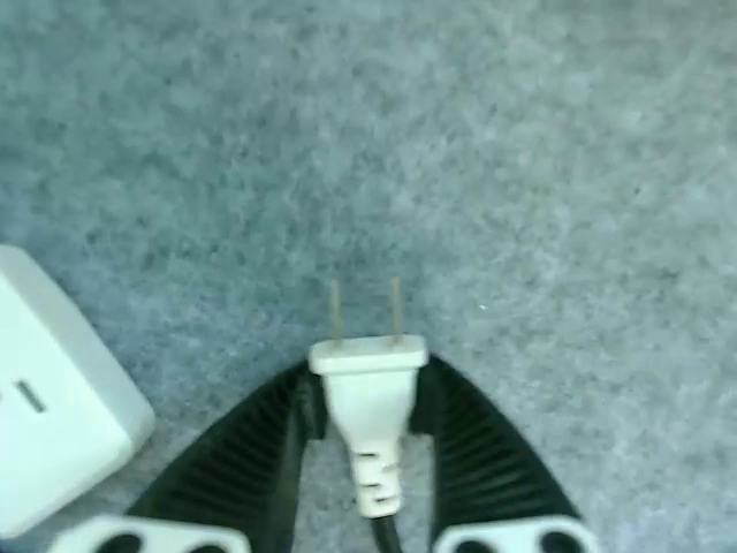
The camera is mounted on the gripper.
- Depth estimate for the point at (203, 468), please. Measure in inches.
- 3.6 in.
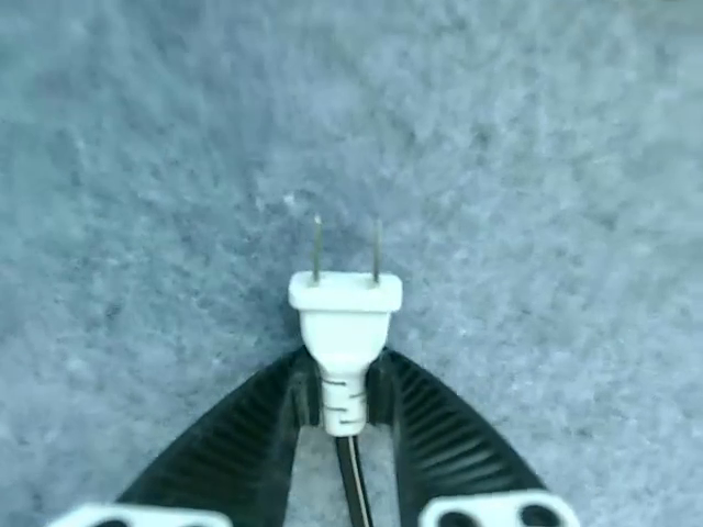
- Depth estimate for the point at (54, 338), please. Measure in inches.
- 4.7 in.
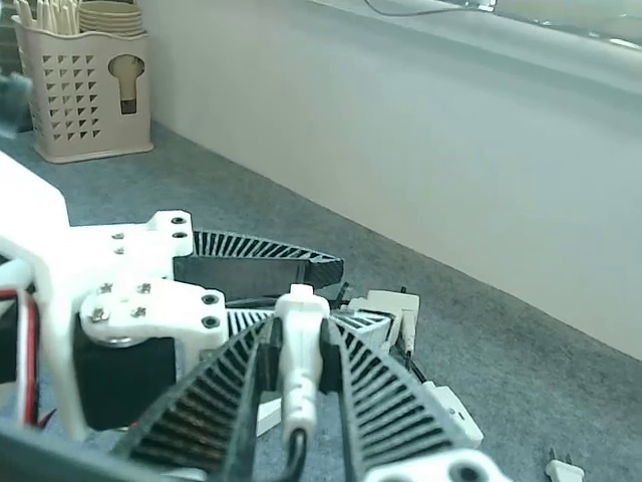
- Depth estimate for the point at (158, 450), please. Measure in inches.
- 3.1 in.
